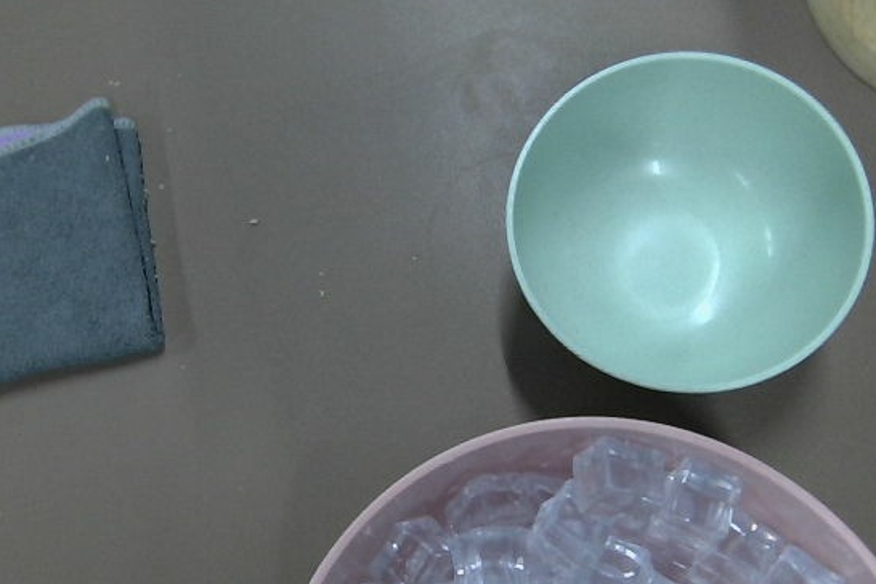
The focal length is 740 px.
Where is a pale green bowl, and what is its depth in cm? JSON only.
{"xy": [689, 204], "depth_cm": 32.5}
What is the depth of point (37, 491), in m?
0.343
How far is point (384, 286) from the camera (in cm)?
34.4
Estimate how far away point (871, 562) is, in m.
0.215
